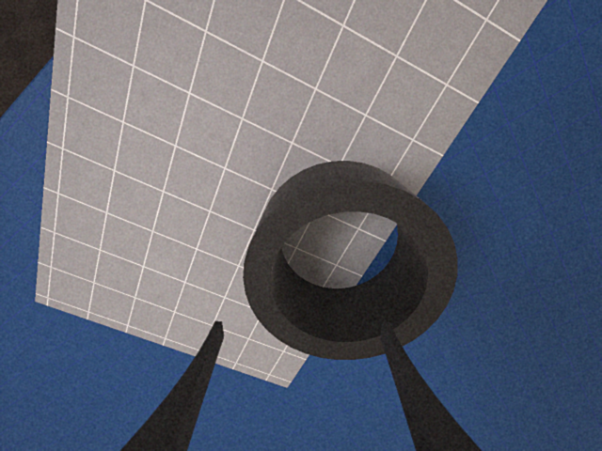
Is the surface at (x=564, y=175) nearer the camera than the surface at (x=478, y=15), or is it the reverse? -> the surface at (x=478, y=15)
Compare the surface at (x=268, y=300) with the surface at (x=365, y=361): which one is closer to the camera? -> the surface at (x=268, y=300)
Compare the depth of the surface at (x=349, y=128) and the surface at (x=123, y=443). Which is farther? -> the surface at (x=123, y=443)
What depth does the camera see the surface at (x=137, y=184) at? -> 16 cm
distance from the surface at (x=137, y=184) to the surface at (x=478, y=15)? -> 20 cm
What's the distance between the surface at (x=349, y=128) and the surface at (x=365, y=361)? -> 18 cm
